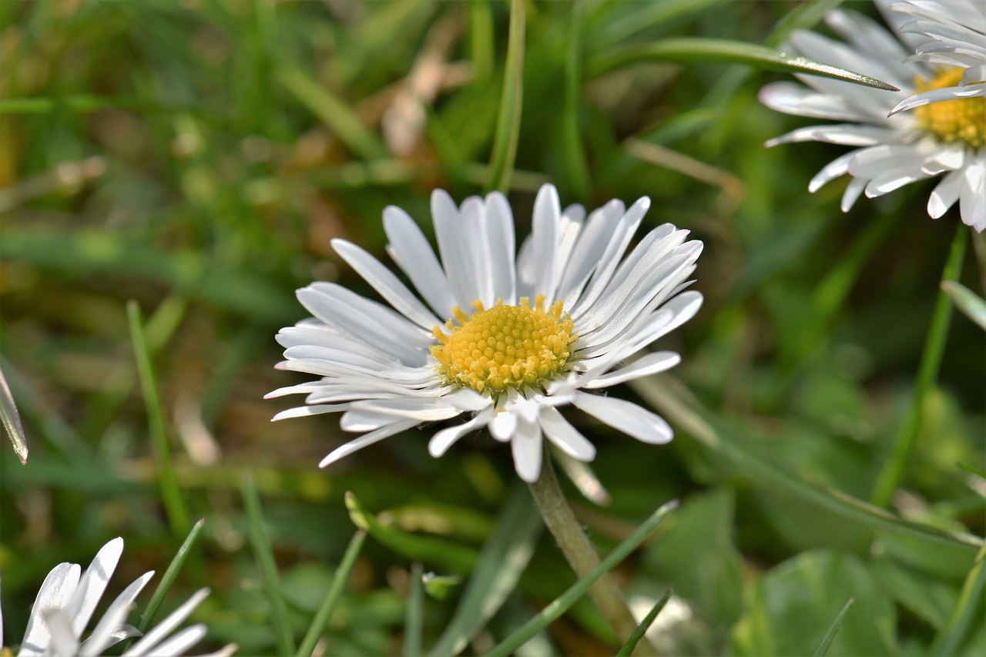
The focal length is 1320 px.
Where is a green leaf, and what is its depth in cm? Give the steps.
Position in the image: (726, 55)
Edge pixels: (590, 60), (897, 90)
Span in the image = √((897 - 590)² + (90 - 60)²) = 308 px
True span ≈ 1.8 cm
Depth = focal length · true span / span in the image = 1320 · 1.8 / 308 = 7.7 cm
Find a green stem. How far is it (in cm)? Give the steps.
Position in the image: (923, 378)
Edge pixels: (881, 506), (964, 226)
Span in the image = √((964 - 881)² + (506 - 226)²) = 292 px
True span ≈ 1.7 cm
Depth = focal length · true span / span in the image = 1320 · 1.7 / 292 = 7.7 cm
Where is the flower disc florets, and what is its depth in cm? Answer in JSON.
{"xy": [505, 345], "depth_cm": 6.8}
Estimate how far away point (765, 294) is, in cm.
9.4
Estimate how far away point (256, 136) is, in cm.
9.8
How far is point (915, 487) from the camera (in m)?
0.084
